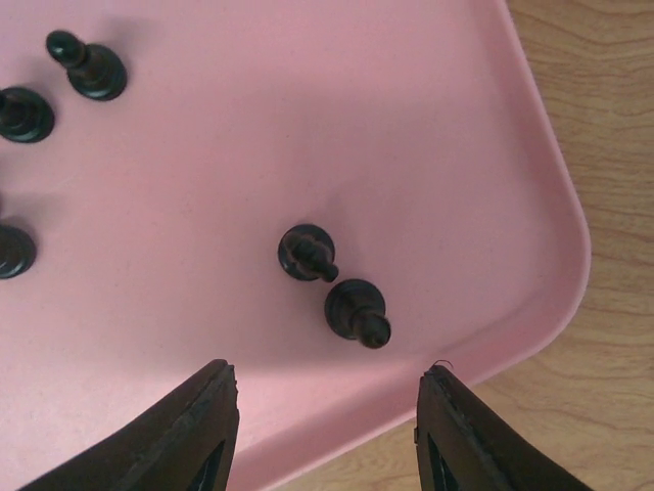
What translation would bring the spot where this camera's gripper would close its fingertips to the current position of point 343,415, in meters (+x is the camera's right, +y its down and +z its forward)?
(0.004, 0.023, 0.036)

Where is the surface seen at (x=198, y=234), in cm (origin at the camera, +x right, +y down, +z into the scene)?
(-4.0, -0.3, 12.4)

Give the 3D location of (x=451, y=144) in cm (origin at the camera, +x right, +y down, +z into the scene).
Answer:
(4.1, -3.3, 13.3)

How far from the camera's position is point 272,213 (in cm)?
12.7

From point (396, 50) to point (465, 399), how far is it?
0.107m

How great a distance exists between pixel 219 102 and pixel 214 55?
14mm

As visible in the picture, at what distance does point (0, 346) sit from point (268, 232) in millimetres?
87

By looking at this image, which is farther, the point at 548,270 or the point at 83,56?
the point at 548,270

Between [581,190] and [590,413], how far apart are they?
0.274 ft

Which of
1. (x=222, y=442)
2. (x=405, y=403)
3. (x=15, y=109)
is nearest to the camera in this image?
(x=222, y=442)

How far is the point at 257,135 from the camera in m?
0.125

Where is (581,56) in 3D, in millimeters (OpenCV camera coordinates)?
(90, -66, 140)

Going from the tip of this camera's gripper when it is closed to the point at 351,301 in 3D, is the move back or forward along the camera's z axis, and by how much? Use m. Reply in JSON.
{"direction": "forward", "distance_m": 0.026}

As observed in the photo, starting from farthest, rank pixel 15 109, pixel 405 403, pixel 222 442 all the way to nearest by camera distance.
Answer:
pixel 405 403 → pixel 15 109 → pixel 222 442

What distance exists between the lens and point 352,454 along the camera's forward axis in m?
0.138

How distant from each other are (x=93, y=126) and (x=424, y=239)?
10.9cm

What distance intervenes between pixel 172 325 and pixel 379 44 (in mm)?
111

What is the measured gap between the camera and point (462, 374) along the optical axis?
0.130 m

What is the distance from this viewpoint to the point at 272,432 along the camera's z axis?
0.429 feet

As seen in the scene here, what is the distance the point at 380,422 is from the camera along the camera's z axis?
12.6 centimetres

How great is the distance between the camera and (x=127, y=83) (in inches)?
4.68

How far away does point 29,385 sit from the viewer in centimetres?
12.0

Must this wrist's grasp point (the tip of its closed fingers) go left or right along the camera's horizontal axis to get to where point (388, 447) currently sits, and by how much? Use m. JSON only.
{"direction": "right", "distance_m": 0.020}

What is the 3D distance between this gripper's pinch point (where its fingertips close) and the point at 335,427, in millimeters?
43

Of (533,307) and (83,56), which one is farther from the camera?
(533,307)

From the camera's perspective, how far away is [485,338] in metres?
0.137

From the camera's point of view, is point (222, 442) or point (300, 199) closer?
point (222, 442)
